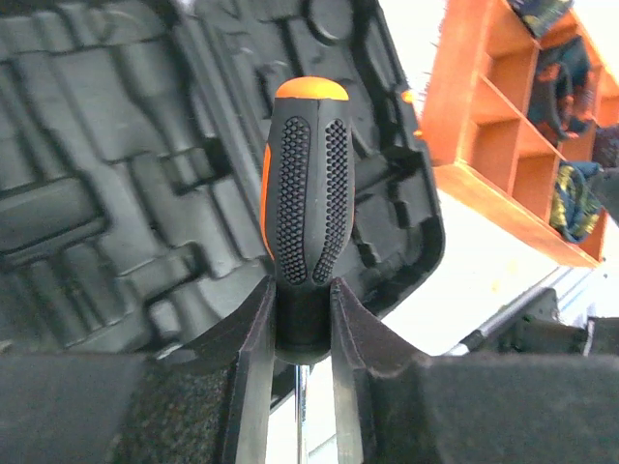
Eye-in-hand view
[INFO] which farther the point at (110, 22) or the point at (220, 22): The point at (220, 22)
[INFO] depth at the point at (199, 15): 7.7 inches
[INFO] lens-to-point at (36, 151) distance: 6.5 inches
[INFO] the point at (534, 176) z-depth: 16.7 inches
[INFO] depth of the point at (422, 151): 11.8 inches
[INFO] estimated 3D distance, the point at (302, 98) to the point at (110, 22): 6.0 inches
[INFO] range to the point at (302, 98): 4.2 inches
